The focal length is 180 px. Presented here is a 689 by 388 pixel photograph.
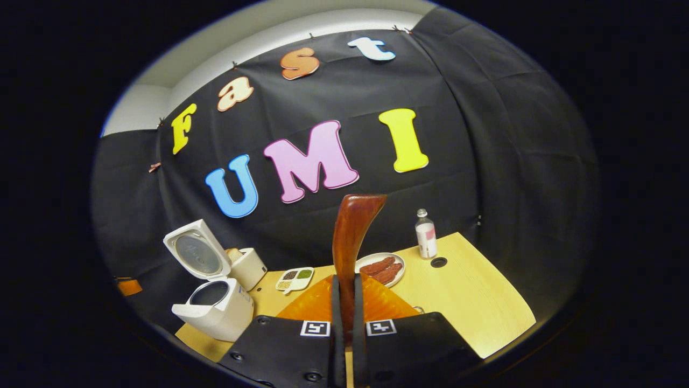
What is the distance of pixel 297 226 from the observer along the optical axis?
759 mm

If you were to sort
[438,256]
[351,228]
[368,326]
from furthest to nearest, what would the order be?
[438,256]
[351,228]
[368,326]

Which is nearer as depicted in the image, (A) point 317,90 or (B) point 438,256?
(B) point 438,256

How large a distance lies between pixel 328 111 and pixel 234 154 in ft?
1.66

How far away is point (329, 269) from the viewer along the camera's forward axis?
2.126 feet

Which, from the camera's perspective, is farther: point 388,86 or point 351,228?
point 388,86

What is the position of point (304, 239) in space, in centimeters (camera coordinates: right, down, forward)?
(-19.4, 22.0, 77.3)

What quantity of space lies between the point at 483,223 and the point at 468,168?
343 mm

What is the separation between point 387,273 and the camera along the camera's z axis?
487 millimetres

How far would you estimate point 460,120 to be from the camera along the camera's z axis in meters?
0.61

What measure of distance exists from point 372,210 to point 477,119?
33.43 inches

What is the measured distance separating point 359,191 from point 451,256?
1.501 ft

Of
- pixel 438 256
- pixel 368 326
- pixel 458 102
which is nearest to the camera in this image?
pixel 368 326

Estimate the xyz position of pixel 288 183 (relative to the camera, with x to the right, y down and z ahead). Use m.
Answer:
(-0.246, -0.074, 0.716)

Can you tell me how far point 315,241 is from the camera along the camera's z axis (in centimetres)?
77.3

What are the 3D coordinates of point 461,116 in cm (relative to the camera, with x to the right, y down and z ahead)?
(57.1, -46.1, 60.7)

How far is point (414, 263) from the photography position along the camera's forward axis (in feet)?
1.66

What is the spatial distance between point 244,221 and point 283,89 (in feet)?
2.50

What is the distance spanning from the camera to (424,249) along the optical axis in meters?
0.49

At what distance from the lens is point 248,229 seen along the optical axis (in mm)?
774

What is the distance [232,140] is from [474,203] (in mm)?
1277

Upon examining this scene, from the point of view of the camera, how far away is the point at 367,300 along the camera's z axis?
86mm

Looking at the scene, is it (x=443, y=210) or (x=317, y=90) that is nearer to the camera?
(x=317, y=90)
